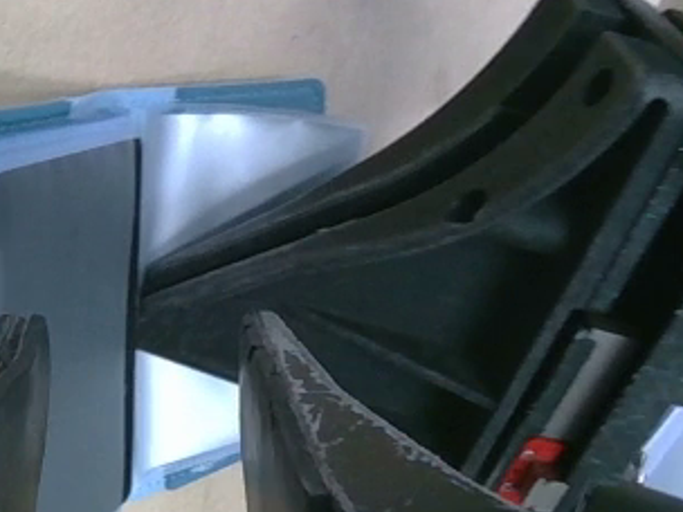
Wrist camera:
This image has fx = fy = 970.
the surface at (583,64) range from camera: 191 mm.
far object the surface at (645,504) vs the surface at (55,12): The surface at (645,504).
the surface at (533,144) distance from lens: 191 mm.
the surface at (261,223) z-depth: 220 mm.
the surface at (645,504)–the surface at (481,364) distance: 312 mm.
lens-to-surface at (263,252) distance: 220 mm.
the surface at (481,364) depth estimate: 213 mm.
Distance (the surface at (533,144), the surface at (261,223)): 63 mm.
